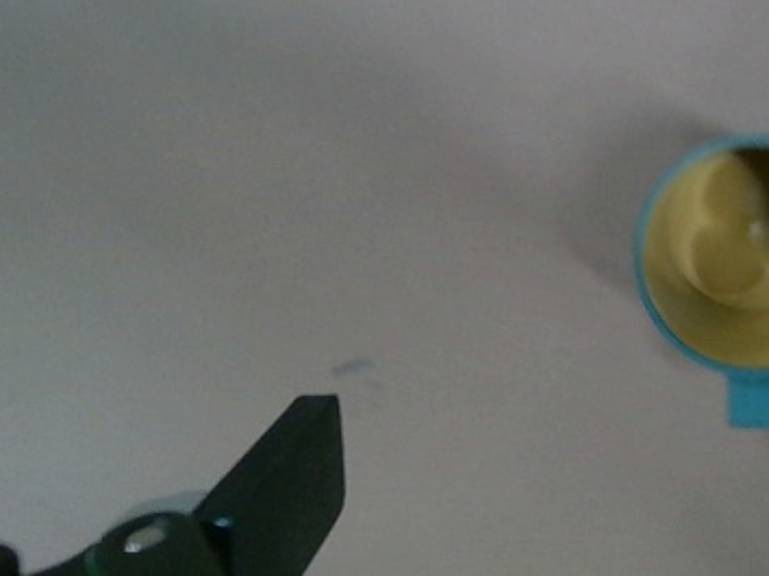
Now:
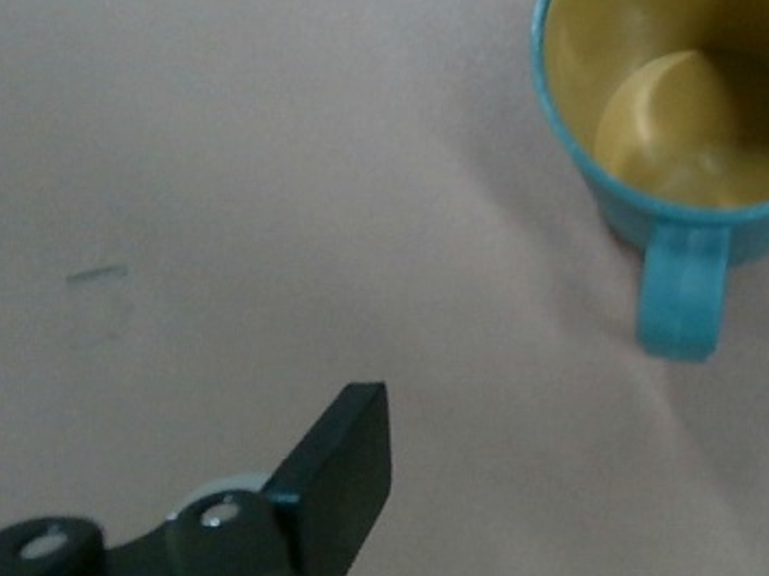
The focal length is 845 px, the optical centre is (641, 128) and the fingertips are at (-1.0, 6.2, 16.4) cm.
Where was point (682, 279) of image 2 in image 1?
[751, 396]
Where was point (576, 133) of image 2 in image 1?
[657, 283]
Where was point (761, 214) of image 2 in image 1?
out of view
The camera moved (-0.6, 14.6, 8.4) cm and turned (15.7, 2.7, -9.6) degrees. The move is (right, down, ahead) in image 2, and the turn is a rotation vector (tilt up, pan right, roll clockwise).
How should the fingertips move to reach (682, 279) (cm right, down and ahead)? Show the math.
In image 1: (751, 396)
Lens distortion: small
Without the rotation = (751, 396) rotated by (-15.7, -2.7, 9.6) degrees = (650, 694)
Disparity in y = 694 - 279 = 415 px
Pixels from centre = 694 - 128 = 566 px
Depth = (focal length * move down - pixels from centre * move ahead) / disparity = (845 * 14.6 - 566 * 8.4) / 415 = (12337 - 4754.4) / 415 = 7582.6 / 415 = 18.3 cm
Right of the camera = (x - centre x) * depth / focal length = (682 - 641) * 18.3 / 845 = 0.9 cm
Down from the camera = (y - centre y) * depth / focal length = (279 - 128) * 18.3 / 845 = 3.3 cm
Offset = (right, down, depth) - fingertips = (0.9, 3.3, 18.3) - (-1.0, 6.2, 16.4) = (1.9, -2.9, 1.9) cm
Between the fingers? no
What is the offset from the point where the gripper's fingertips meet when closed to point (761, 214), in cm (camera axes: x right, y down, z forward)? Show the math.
In image 1: out of view, so can't triangulate
Depth by eye ~ 17.3 cm
Right of the camera = (x - centre x) * depth / focal length = (761 - 641) * 17.3 / 845 = 2.5 cm
Down from the camera = (y - centre y) * depth / focal length = (214 - 128) * 17.3 / 845 = 1.8 cm
Offset = (right, down, depth) - fingertips = (2.5, 1.8, 17.3) - (-1.0, 6.2, 16.4) = (3.5, -4.4, 0.9) cm
Between the fingers? no
